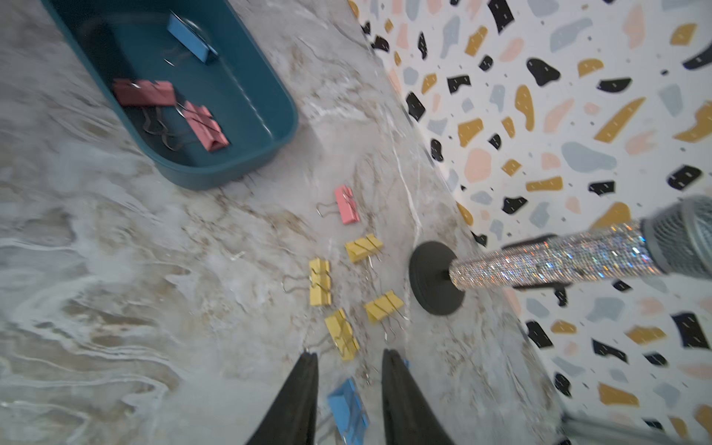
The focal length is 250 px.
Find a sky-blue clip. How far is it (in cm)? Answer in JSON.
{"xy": [346, 408], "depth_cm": 26.6}
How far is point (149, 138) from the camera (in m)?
0.273
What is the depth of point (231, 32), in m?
0.314
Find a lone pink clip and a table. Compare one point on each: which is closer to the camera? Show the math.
Lone pink clip: pixel (346, 203), depth ≈ 35.6 cm
Table: pixel (115, 307), depth ≈ 22.1 cm
Depths: 22.1 < 35.6
Closer to the camera: table
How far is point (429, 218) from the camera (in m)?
0.454
